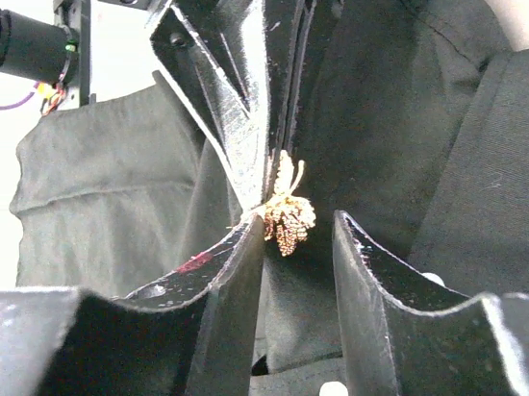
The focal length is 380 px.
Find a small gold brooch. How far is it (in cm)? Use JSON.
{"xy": [289, 213], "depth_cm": 15.0}
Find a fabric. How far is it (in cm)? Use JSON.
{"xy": [385, 108], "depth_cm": 17.3}
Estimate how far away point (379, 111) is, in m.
0.17
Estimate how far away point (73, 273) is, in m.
0.36
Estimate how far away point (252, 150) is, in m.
0.14
